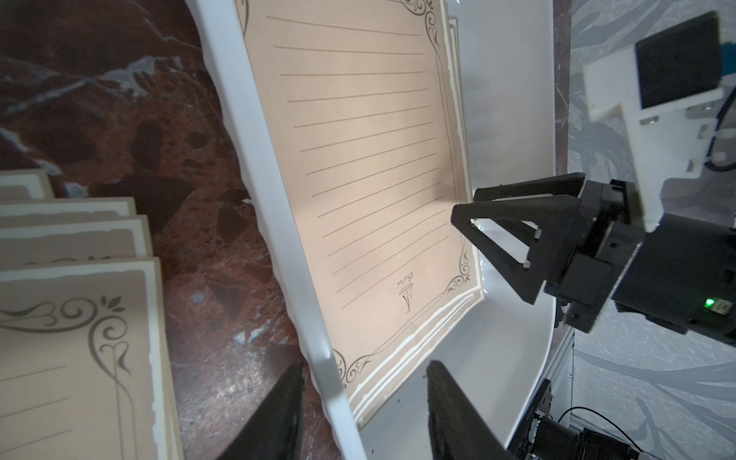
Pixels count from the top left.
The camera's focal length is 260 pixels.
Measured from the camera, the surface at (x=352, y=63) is 0.161 meters away.
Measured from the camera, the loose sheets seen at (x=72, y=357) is 0.097 meters away.
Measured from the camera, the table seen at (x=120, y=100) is 0.100 meters away.
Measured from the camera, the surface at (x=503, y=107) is 0.230 meters away.
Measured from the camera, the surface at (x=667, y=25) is 0.439 meters away.
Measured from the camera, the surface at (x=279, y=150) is 0.137 meters away.
